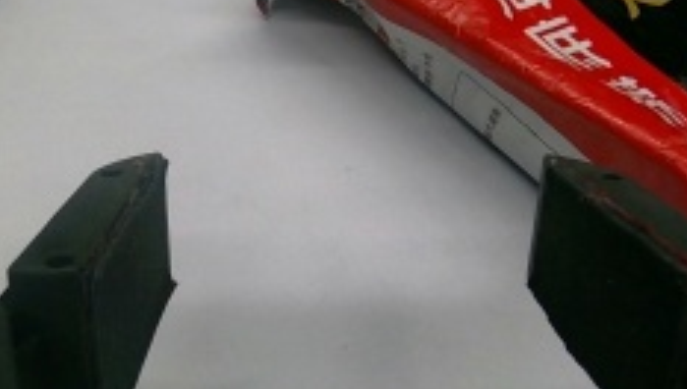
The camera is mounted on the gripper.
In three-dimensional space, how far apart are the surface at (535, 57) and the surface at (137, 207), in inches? 3.8 inches.
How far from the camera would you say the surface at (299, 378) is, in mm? 124 millimeters.
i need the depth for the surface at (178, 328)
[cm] 12.9 centimeters.
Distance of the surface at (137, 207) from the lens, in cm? 8.2 centimeters.
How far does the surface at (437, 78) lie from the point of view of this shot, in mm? 161 millimeters.
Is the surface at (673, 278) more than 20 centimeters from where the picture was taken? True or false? False.
